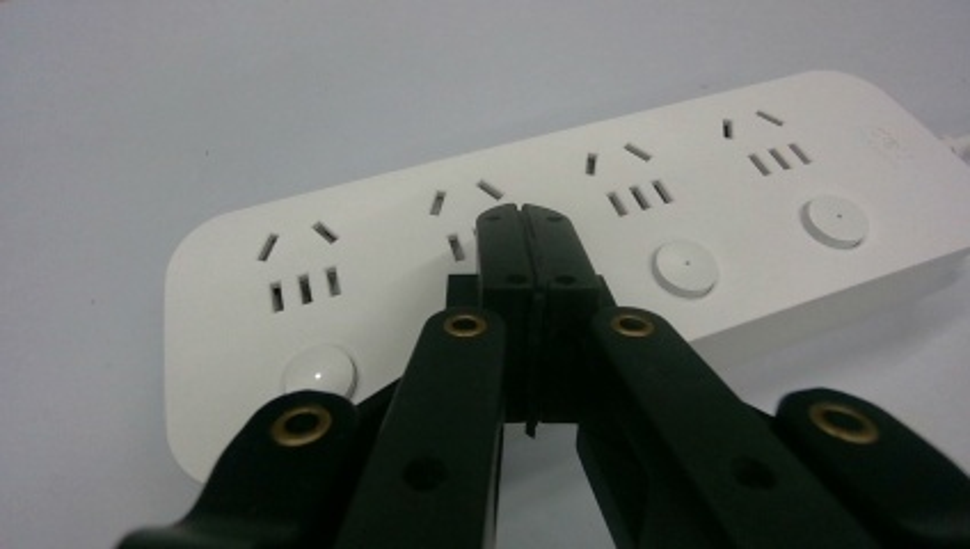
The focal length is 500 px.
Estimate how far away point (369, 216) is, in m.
0.124
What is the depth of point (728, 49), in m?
0.211
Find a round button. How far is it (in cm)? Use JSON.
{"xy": [685, 266], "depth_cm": 11.5}
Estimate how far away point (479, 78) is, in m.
0.202
